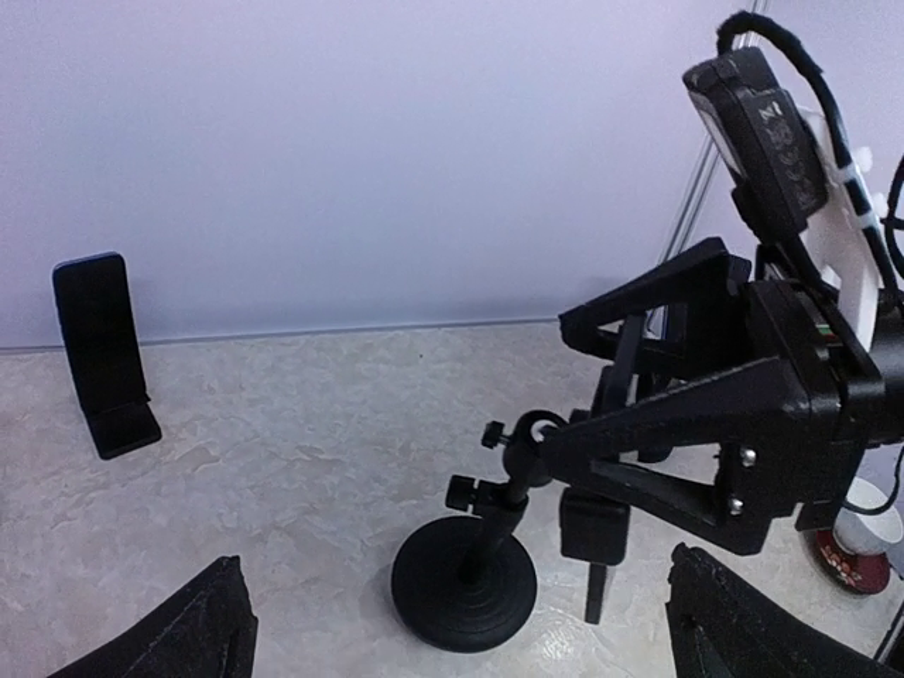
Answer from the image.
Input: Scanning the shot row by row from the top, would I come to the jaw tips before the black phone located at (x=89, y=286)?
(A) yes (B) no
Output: B
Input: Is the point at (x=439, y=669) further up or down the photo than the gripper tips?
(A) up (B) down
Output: B
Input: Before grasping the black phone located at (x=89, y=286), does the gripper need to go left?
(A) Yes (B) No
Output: A
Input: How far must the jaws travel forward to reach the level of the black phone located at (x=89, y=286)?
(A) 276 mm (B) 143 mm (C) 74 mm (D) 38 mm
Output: A
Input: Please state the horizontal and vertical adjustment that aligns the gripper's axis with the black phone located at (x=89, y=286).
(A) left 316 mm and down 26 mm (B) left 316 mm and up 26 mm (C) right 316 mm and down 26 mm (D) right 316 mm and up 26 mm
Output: A
